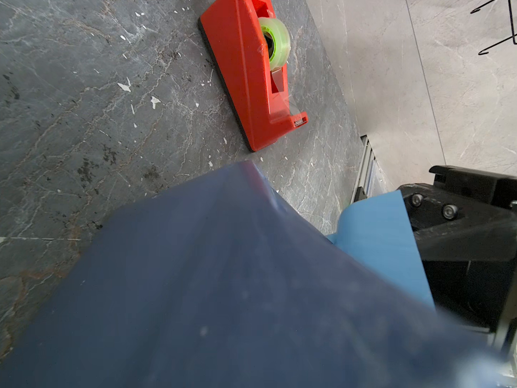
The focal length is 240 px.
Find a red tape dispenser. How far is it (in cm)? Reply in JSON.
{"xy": [249, 39], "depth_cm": 24.7}
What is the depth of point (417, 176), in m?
0.76
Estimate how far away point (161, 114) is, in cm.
21.6
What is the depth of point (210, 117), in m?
0.26
